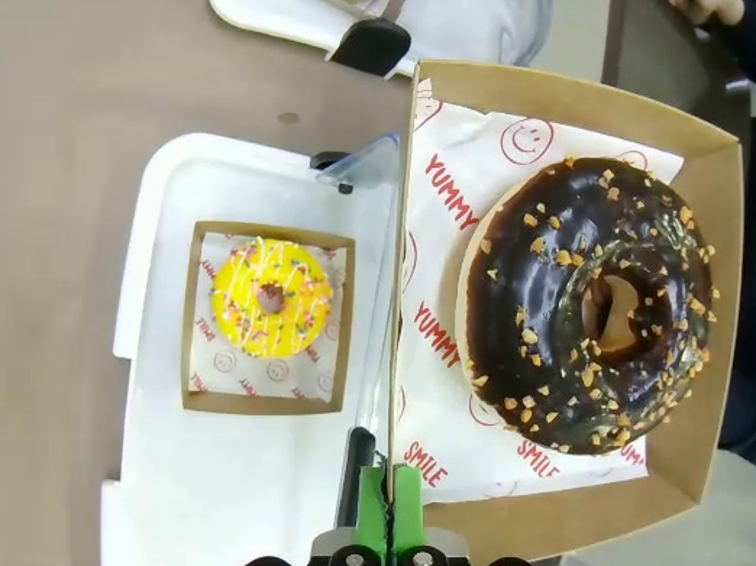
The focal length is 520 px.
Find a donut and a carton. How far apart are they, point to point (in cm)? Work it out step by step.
Donut: pixel (273, 293), depth ≈ 39.6 cm
Carton: pixel (538, 526), depth ≈ 18.0 cm
Offset across the image ≈ 17.8 cm
Depth offset = 39.6 - 18.0 = 21.6 cm
Total distance = sqrt(offset across the image^2 + depth offset^2) = sqrt(17.8^2 + 21.6^2) = 28.0 cm
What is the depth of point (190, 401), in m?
0.386
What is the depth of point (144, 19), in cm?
35.2
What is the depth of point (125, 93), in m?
0.358
